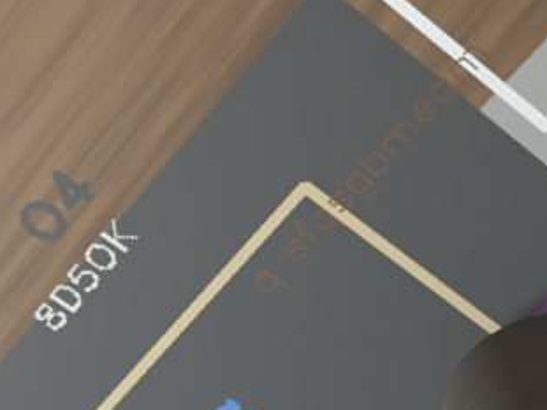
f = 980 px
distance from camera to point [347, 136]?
23.9 cm

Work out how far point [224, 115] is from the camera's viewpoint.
23.5 cm

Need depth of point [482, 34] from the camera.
23.1 cm

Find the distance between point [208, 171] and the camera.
24.1 cm

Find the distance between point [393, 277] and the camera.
25.6 cm

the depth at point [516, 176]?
24.7 cm

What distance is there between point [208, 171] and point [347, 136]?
3.5 cm

